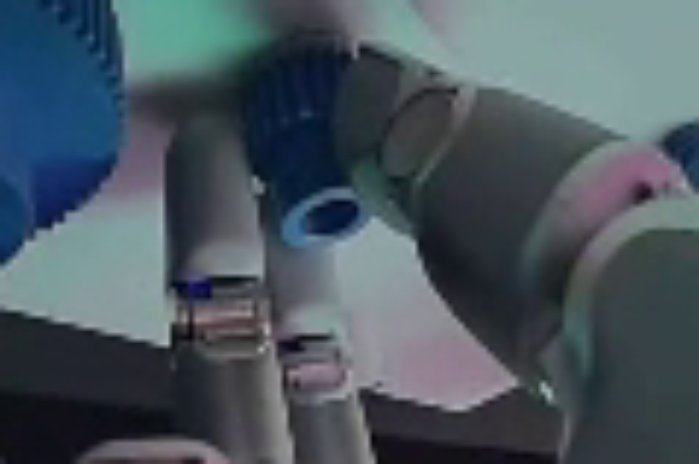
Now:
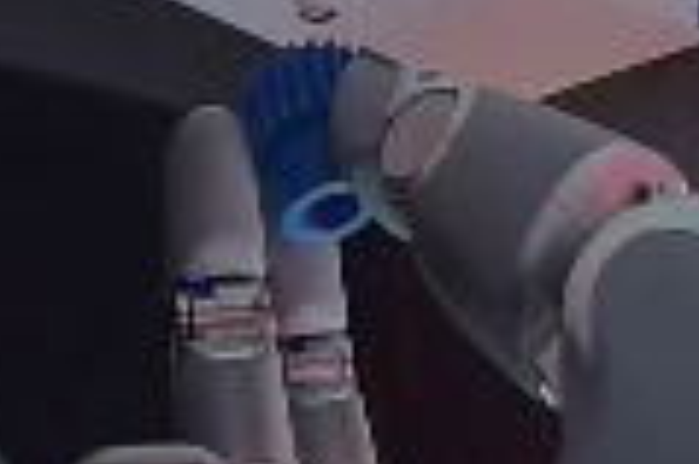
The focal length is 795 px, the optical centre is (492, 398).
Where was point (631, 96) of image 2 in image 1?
hidden
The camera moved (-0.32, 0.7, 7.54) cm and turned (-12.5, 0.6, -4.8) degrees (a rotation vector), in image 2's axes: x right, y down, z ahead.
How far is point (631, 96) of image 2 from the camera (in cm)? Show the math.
Match in image 1: hidden, so can't triangulate
Estimated depth ~ 36.1 cm
